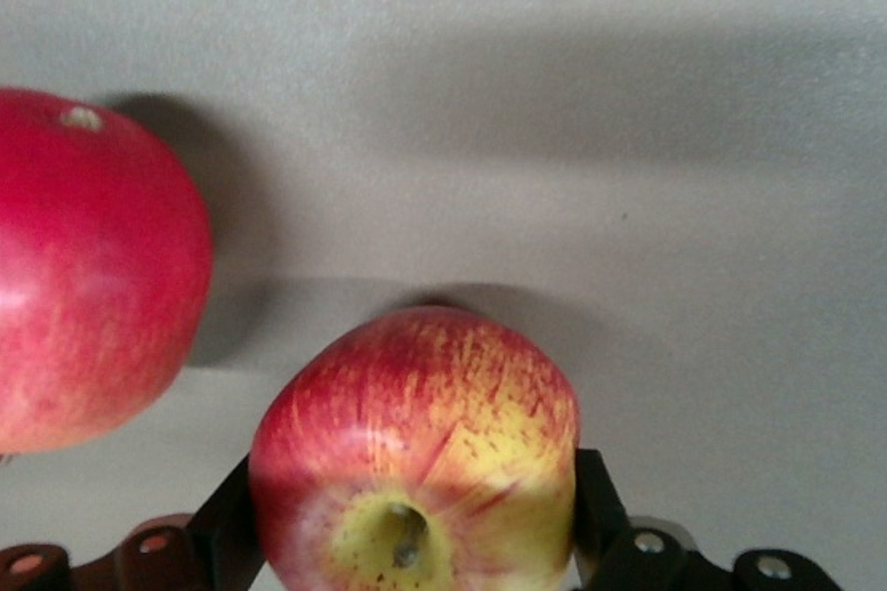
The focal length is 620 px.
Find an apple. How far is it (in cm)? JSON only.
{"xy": [413, 460], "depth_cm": 11.6}
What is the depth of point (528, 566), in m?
0.122
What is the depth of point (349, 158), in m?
0.162
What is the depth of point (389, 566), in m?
0.127
